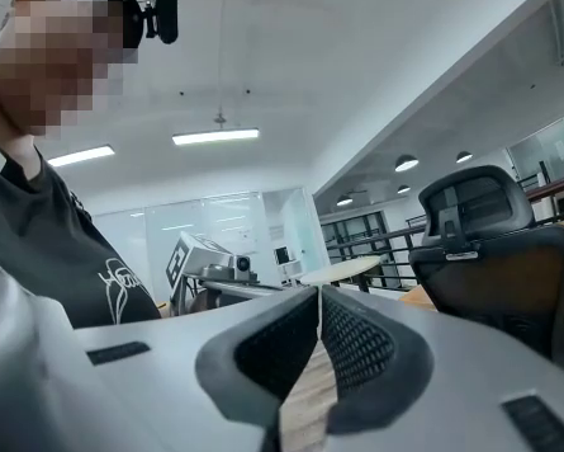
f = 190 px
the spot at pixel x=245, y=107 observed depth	2.932 meters
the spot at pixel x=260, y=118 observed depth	3.223 meters
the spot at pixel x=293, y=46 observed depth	1.895 meters
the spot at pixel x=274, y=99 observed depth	2.835 meters
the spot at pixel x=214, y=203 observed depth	3.642 meters
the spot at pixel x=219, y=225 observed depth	3.584 meters
